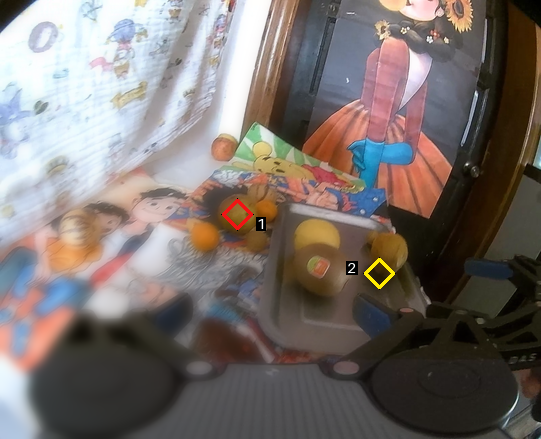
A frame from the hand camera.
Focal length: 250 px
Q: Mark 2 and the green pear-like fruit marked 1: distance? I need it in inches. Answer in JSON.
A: {"result_in": 8.0}
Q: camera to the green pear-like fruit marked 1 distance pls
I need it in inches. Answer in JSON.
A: {"result_in": 12.1}
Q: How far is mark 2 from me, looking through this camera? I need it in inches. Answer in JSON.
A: {"result_in": 12.3}
